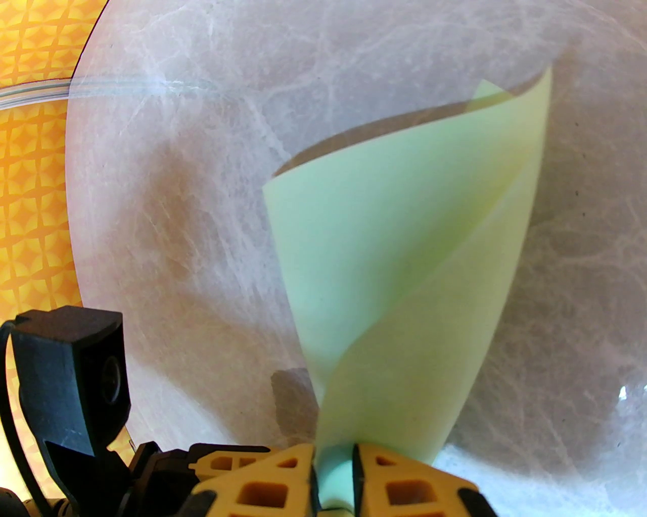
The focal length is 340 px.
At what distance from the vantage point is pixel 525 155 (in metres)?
0.062

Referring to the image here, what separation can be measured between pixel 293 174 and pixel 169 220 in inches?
3.81

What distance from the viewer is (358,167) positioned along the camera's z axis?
0.294ft

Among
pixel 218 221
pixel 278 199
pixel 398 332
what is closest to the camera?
pixel 398 332

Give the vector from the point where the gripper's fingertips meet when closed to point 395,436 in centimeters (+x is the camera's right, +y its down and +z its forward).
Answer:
(1.8, -0.2, 0.2)

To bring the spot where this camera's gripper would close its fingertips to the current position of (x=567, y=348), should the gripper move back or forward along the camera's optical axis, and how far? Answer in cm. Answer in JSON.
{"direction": "back", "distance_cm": 2.5}

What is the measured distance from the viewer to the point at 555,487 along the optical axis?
0.069 m

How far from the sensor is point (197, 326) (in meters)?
0.170

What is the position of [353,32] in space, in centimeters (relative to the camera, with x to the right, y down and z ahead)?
(0.7, -7.2, 7.8)

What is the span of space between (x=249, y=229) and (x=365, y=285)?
5.3 cm

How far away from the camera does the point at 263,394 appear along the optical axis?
146 millimetres

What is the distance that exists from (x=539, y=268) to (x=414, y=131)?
0.148 feet

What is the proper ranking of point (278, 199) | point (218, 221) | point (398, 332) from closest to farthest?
point (398, 332), point (278, 199), point (218, 221)

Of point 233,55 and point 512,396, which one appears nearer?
point 512,396

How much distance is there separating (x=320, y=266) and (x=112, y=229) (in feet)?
0.754

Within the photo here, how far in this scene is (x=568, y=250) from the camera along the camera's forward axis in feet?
0.200

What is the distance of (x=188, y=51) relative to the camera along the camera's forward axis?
0.420 feet

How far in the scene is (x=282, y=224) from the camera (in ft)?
0.370

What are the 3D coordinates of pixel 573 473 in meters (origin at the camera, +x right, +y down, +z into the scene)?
(0.073, 0.058, 0.065)

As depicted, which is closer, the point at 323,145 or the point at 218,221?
the point at 323,145

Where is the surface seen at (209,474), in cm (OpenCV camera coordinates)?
(-5.0, 8.2, 11.7)

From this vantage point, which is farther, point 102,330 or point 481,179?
point 102,330

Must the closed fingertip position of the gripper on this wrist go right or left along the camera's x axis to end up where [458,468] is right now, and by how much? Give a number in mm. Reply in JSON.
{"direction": "right", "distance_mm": 40}

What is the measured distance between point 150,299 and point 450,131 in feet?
0.691

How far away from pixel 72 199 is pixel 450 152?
51.1 cm

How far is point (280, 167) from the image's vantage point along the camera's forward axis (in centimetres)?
10.8

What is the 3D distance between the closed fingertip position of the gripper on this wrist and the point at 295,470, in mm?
21
